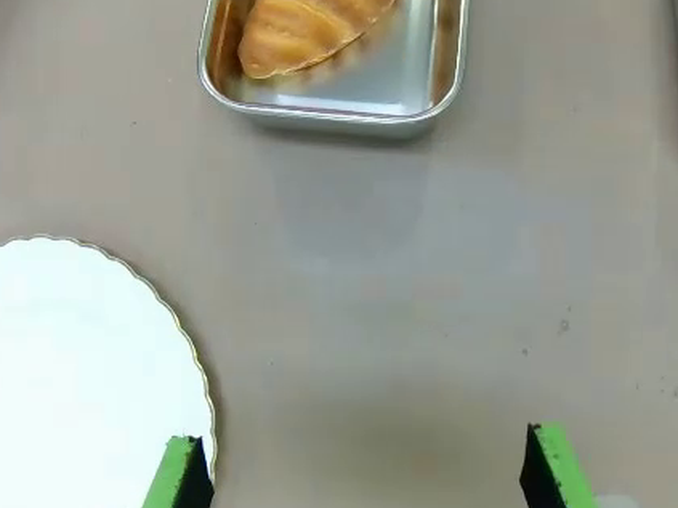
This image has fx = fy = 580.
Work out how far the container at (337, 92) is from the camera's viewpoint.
Around 31.9 cm.
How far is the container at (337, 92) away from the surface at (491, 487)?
Around 23.6 cm.
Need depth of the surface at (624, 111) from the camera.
Roughly 30.4 cm.
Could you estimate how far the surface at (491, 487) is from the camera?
Roughly 29.1 cm.
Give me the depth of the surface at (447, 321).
30.2 cm.
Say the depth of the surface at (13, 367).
Maybe 31.1 cm.
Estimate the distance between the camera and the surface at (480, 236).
Roughly 30.5 cm from the viewpoint.
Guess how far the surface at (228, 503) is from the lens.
I'd say 30.2 cm.
